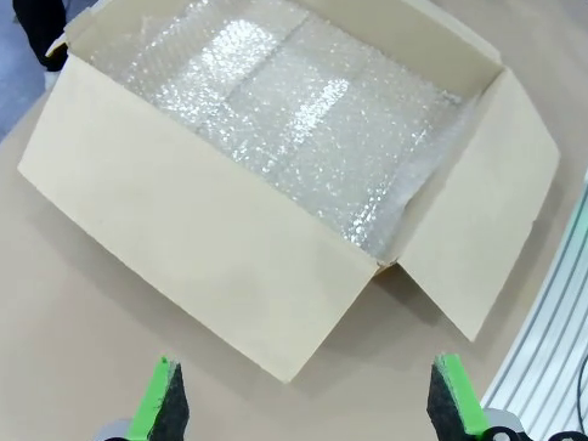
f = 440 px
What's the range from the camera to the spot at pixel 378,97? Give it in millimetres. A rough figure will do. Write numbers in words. Four hundred seventy-six millimetres.
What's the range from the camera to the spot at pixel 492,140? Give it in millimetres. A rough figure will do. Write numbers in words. Three hundred seventy millimetres.
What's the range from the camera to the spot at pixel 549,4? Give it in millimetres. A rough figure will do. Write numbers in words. Five hundred ninety millimetres.
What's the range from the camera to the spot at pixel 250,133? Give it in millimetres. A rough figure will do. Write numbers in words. Four hundred forty-five millimetres.
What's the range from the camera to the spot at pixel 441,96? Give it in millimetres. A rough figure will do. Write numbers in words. Four hundred eighty-three millimetres.
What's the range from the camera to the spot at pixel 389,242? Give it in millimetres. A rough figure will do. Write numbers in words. Three hundred sixty-eight millimetres.
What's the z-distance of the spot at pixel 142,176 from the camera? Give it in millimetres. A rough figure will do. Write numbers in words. Three hundred fifty millimetres.
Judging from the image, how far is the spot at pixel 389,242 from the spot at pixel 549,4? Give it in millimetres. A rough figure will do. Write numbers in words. Five hundred sixty-six millimetres.
